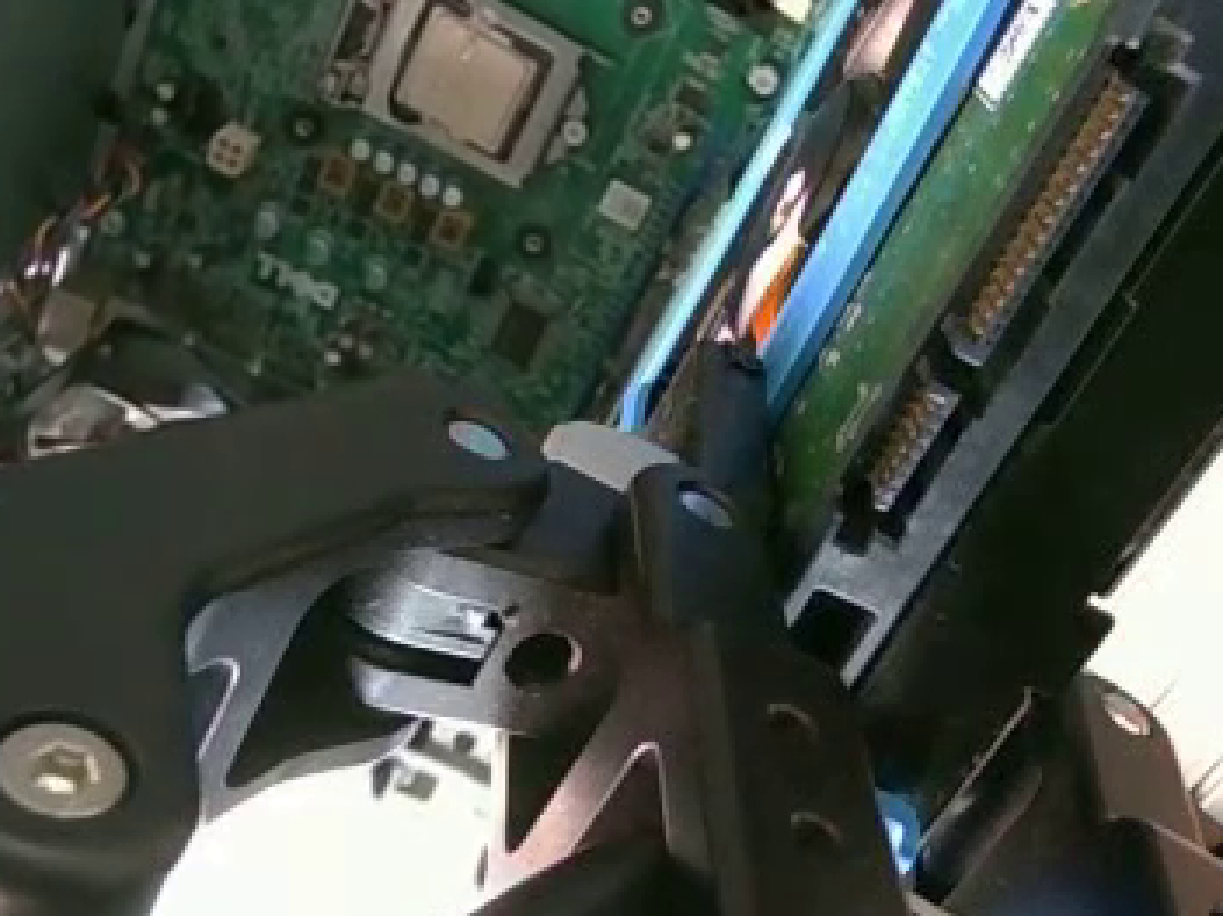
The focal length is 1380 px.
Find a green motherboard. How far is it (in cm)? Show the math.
Pixel: (430, 120)
Opposite edges: (151, 25), (662, 265)
Size in pixels = sqrt((662 - 151)^2 + (265 - 25)^2) = 565 px
Physical size: about 16.2 cm
Depth = focal length * physical size / size in pixels = 1380 * 16.2 / 565 = 39.6 cm
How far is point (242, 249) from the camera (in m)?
0.42
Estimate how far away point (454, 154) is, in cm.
40.3
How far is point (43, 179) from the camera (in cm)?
39.8
